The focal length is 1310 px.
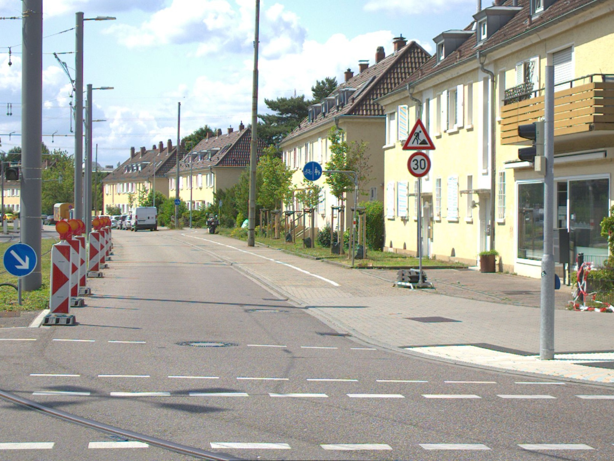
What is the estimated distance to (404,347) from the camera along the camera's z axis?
1770 centimetres

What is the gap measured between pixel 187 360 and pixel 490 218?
26.2 m

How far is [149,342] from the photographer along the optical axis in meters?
17.0

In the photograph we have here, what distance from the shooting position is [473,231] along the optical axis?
138ft

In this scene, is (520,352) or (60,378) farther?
(520,352)

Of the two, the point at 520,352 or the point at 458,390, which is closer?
the point at 458,390

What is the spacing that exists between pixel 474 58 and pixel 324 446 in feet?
118

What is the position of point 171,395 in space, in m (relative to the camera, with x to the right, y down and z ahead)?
(-1.21, 1.47, 11.75)

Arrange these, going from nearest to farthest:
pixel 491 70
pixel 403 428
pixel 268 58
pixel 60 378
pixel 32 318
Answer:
pixel 403 428 < pixel 60 378 < pixel 32 318 < pixel 491 70 < pixel 268 58

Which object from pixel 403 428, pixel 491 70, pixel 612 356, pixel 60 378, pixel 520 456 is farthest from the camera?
pixel 491 70

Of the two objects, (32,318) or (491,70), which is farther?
(491,70)

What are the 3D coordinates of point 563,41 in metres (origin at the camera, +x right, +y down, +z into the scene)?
(6.45, -4.71, 33.14)

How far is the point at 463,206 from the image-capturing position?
43.2 metres

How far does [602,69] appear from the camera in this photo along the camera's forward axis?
99.1 feet

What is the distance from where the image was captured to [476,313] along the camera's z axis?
22.8m

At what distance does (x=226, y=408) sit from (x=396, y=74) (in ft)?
186

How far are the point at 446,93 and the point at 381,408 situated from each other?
117 ft

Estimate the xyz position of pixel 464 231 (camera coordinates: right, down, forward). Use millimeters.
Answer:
(5183, 39, 43426)

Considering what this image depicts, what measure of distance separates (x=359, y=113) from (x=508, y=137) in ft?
89.2

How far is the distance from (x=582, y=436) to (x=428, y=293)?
18.8m

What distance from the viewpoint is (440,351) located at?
668 inches

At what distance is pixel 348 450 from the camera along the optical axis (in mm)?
9013

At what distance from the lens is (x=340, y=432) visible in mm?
9781
